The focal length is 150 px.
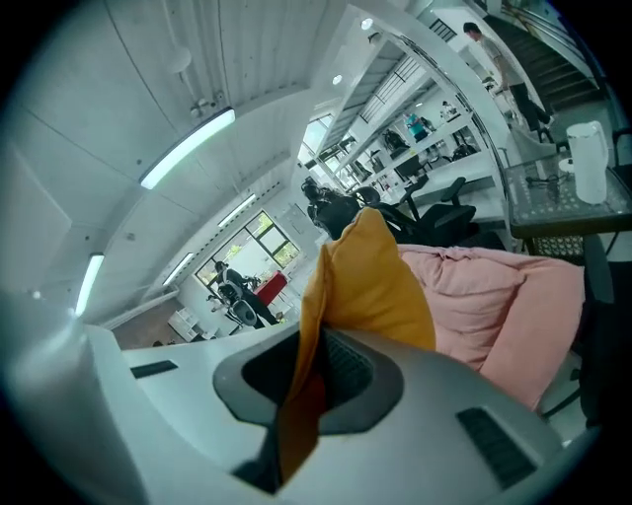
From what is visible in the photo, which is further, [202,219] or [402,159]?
[202,219]

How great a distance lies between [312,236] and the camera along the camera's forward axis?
4.780 metres

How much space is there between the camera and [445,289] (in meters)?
0.310

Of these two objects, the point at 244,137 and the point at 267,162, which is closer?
the point at 244,137

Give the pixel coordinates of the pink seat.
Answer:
[504,286]

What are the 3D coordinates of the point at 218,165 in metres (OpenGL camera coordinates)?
(-1.632, 1.408, -2.042)

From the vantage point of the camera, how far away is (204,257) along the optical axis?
4279mm

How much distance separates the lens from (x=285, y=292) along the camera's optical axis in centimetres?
386.7

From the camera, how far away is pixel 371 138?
4.842ft

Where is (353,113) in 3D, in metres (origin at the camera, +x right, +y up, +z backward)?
(0.486, 1.767, -1.515)

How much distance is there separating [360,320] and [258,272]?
4961 mm

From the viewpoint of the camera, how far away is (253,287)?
335.8 centimetres

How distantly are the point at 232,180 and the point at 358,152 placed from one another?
2.561 metres

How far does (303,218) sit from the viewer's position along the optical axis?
476.7 centimetres

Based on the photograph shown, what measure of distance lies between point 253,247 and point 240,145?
3.199 m

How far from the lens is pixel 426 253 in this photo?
0.399 m

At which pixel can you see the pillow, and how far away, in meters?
(370, 282), 0.101 meters

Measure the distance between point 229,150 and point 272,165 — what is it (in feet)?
4.676

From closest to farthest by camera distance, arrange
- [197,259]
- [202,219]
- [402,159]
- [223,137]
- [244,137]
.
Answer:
[402,159], [223,137], [244,137], [202,219], [197,259]
